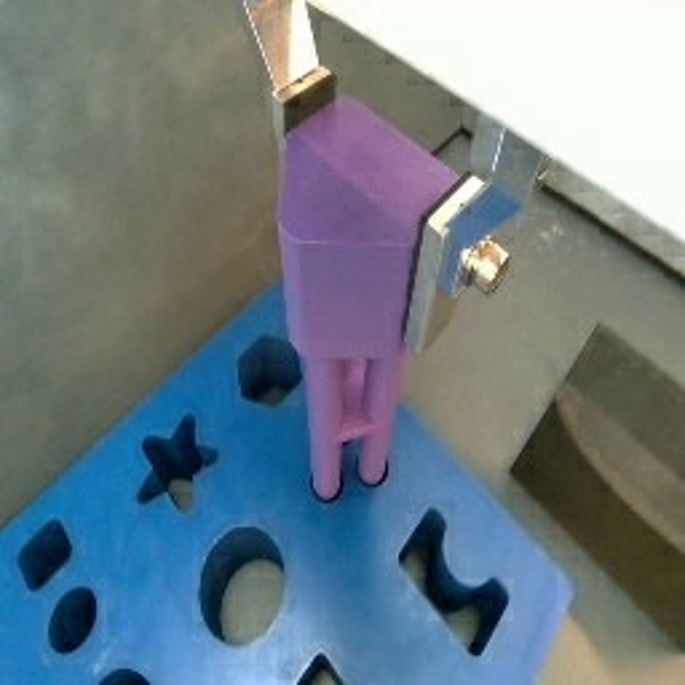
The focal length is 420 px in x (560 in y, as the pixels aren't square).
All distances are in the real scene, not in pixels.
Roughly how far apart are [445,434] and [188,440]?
0.177 metres

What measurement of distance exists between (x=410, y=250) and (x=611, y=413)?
0.250 m

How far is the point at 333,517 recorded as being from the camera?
0.226m

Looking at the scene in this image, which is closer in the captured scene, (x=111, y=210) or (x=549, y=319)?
(x=111, y=210)

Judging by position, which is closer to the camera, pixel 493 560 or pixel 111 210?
pixel 493 560

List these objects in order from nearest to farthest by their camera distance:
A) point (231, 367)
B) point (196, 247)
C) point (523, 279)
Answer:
1. point (231, 367)
2. point (196, 247)
3. point (523, 279)

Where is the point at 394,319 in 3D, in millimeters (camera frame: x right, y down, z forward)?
(22, -7, 154)

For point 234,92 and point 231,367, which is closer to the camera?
point 231,367

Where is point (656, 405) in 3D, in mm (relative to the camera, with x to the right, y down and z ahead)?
(223, 31, 287)

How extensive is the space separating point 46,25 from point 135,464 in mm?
218

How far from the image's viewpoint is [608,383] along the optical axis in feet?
0.992

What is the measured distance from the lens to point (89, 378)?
0.288 m

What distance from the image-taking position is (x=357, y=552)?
21.8 centimetres

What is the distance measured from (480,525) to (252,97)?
0.949 feet

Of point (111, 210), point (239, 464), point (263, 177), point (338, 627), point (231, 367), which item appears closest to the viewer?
point (338, 627)

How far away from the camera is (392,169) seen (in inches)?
5.94

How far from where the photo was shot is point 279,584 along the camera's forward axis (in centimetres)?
25.2

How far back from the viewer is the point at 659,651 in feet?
0.794

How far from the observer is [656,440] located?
288 mm

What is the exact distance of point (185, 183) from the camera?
314 mm

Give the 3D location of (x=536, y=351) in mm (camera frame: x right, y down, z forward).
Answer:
(163, 4, 337)

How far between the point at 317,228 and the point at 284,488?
13.2cm

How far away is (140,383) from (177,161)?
127 mm
